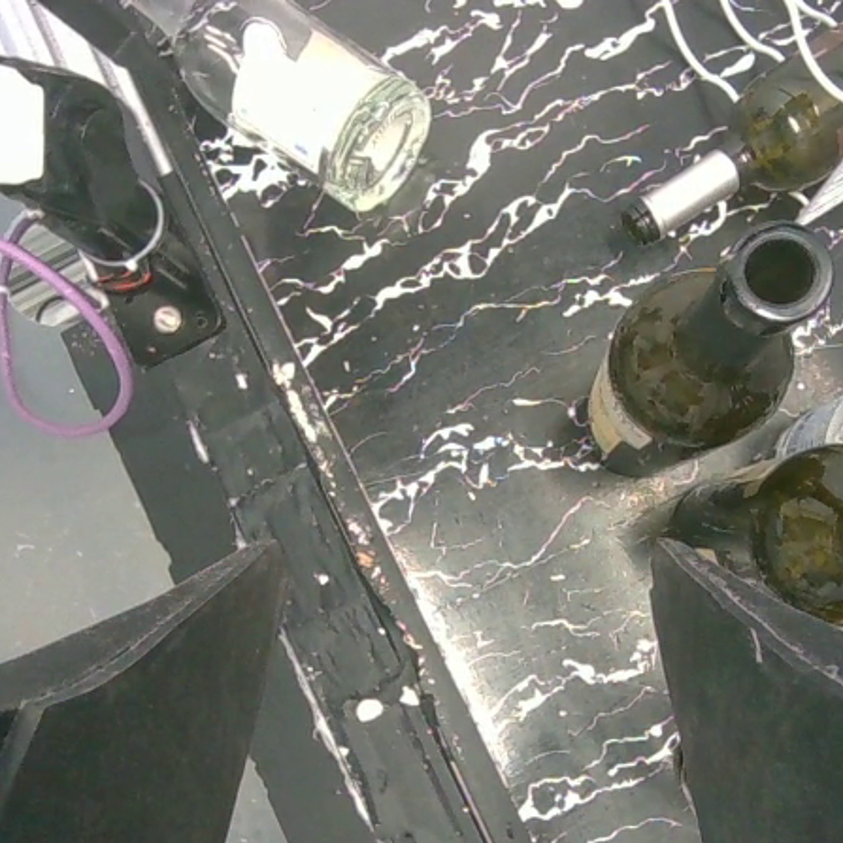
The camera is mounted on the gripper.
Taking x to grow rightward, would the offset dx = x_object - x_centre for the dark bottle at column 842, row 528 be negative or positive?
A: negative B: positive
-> B
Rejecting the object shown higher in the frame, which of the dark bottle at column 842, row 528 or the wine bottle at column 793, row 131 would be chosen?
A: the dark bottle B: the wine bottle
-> A
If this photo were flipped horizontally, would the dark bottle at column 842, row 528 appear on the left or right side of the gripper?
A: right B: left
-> B
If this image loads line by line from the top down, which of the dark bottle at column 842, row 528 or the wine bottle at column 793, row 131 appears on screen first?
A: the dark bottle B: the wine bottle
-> B
